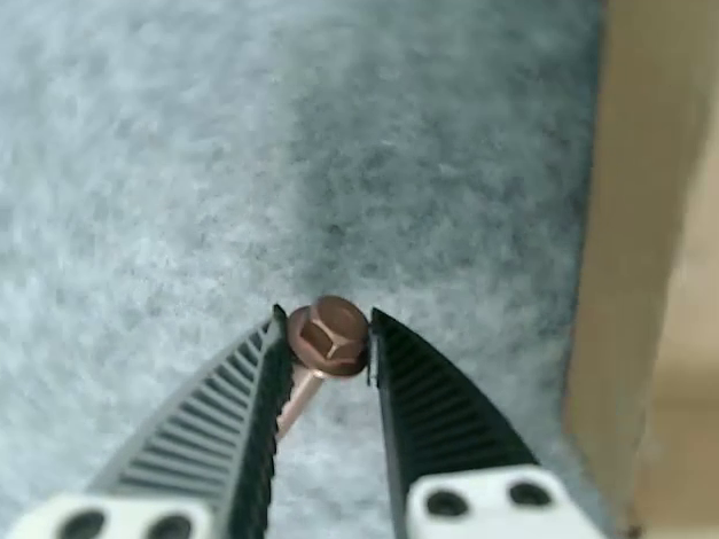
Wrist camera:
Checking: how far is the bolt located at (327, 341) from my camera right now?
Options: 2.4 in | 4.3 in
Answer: 4.3 in
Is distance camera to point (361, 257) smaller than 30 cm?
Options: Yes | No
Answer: Yes
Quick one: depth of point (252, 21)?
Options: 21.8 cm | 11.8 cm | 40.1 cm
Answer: 11.8 cm
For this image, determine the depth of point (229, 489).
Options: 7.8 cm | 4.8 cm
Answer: 7.8 cm
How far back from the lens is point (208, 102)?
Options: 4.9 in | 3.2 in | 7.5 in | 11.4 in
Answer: 4.9 in
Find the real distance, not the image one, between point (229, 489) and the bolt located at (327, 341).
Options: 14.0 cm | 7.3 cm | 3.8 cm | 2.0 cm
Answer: 3.8 cm
